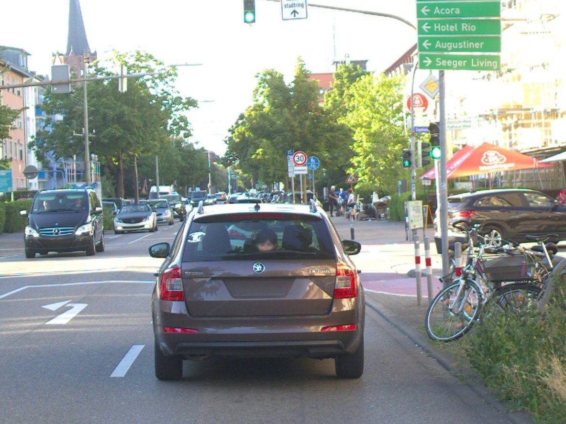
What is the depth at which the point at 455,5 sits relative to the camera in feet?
62.7

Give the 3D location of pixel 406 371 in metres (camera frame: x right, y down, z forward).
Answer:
(1.08, 1.39, 14.32)

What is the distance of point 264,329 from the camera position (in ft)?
40.1

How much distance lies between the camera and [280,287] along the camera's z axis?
12323 millimetres

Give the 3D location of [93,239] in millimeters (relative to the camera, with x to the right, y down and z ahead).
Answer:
(-5155, 751, 44441)

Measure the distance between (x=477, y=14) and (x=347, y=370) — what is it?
23.5 ft

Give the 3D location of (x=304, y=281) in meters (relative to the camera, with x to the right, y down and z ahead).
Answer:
(0.16, 0.52, 12.33)

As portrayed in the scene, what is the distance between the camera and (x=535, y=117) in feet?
245

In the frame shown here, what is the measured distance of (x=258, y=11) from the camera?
36347mm

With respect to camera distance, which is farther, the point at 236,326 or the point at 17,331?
the point at 17,331

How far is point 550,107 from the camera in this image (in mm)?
74386

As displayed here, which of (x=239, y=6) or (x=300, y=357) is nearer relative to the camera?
(x=300, y=357)

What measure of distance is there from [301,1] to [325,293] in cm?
2468

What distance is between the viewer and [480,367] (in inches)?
507

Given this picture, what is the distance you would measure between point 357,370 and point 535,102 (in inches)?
2469

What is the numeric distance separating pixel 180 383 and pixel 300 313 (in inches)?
47.8

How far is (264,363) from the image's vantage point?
12.5m

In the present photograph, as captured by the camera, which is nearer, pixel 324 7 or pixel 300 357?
pixel 300 357

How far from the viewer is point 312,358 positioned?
12517 mm

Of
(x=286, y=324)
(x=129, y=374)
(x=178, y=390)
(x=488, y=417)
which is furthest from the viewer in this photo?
(x=129, y=374)

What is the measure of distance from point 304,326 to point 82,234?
32.3 meters

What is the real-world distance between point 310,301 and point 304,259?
0.32 meters

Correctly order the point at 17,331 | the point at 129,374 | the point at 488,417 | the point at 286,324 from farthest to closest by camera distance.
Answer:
1. the point at 17,331
2. the point at 129,374
3. the point at 286,324
4. the point at 488,417
